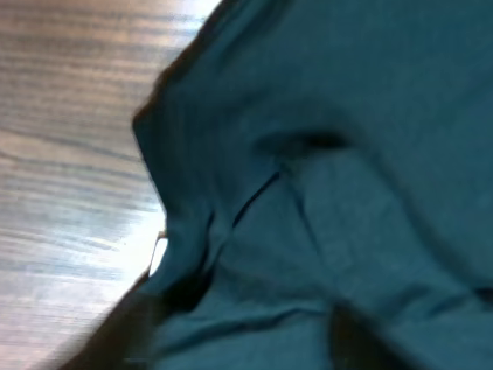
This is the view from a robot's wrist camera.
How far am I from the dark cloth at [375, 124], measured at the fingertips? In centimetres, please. Something like 13.8cm.
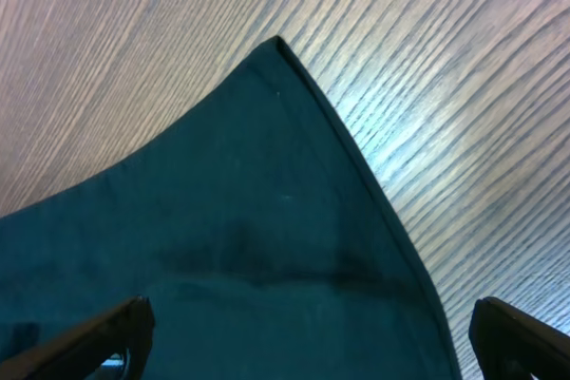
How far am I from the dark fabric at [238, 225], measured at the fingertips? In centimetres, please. Something like 16.0cm.
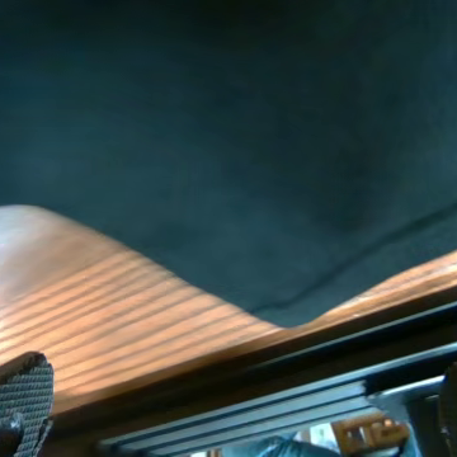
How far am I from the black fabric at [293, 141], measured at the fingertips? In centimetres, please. Something like 5.4cm.
